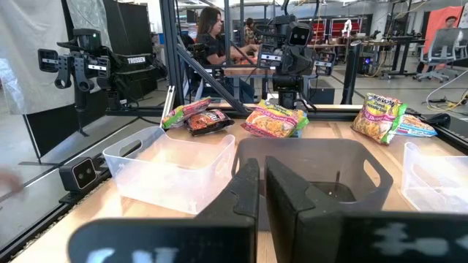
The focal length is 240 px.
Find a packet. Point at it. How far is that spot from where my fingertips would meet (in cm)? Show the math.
Where the fingertips would meet: pixel (256, 171), depth ≈ 10.9 cm
Packet: pixel (208, 121), depth ≈ 65.0 cm
Forward = object depth - fingertip depth = 65.0 - 10.9 = 54.1 cm
Right of the fingertips ≈ -7.8 cm
Down from the fingertips ≈ -4.3 cm
Total distance = sqrt(forward^2 + right^2 + down^2) = sqrt(54.1^2 + (-7.8)^2 + (-4.3)^2) = 54.8 cm
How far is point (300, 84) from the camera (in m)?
0.67
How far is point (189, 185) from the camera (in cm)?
33.4
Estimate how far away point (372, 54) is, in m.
4.51
